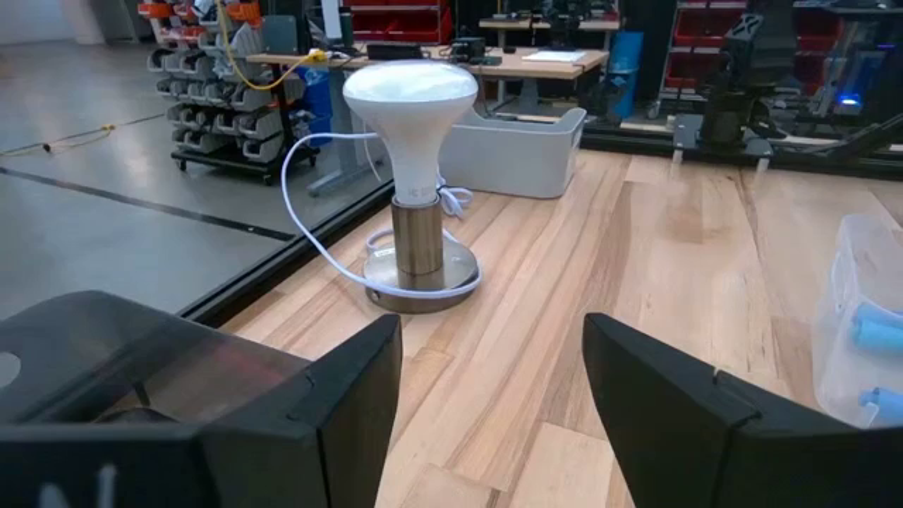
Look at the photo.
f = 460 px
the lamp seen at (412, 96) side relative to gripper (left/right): left
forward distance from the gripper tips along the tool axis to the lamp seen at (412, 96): 0.21 m
